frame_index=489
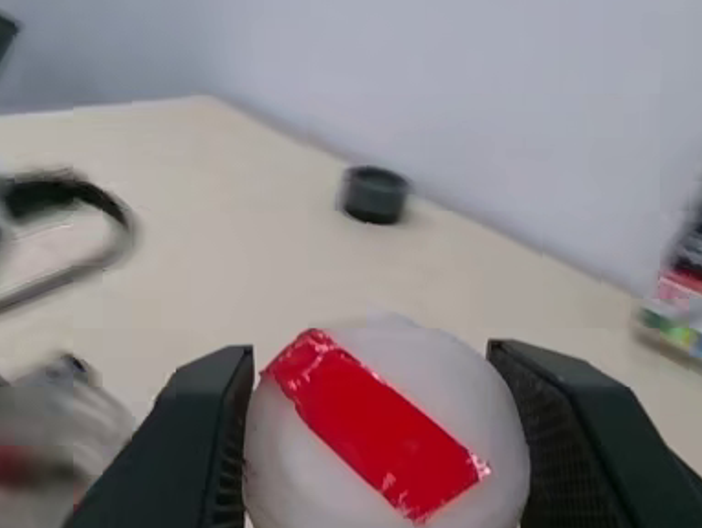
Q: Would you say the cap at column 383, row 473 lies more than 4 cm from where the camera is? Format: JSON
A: {"answer": true}
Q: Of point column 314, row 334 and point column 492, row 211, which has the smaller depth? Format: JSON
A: {"answer": "point column 314, row 334"}
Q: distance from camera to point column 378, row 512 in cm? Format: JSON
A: {"answer_cm": 7.9}
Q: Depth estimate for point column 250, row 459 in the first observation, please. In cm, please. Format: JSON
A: {"answer_cm": 8.7}
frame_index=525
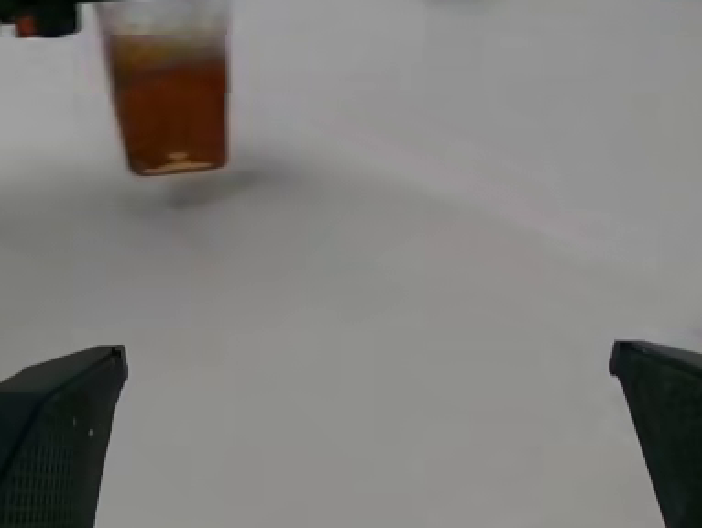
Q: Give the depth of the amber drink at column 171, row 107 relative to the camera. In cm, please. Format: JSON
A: {"answer_cm": 36.5}
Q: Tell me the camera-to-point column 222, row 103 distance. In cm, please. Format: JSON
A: {"answer_cm": 37.4}
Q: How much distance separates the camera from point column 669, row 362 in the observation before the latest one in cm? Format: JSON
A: {"answer_cm": 57.3}
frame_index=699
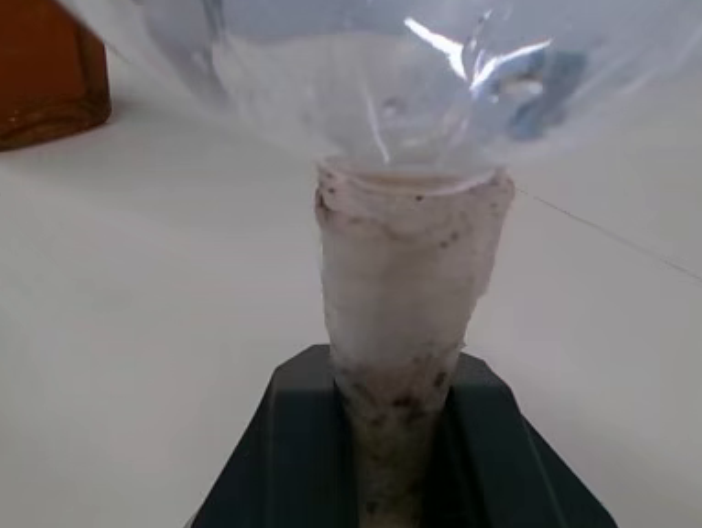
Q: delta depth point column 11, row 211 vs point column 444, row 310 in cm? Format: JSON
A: {"answer_cm": 14.8}
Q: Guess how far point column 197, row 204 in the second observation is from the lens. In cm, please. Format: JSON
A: {"answer_cm": 38.9}
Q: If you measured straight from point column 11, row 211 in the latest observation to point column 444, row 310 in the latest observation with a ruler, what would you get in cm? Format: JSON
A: {"answer_cm": 18.7}
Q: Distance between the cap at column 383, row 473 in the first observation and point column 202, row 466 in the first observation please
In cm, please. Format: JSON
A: {"answer_cm": 2.3}
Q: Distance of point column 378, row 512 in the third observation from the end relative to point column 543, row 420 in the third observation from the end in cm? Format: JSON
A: {"answer_cm": 2.2}
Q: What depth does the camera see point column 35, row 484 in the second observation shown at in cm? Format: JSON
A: {"answer_cm": 6.8}
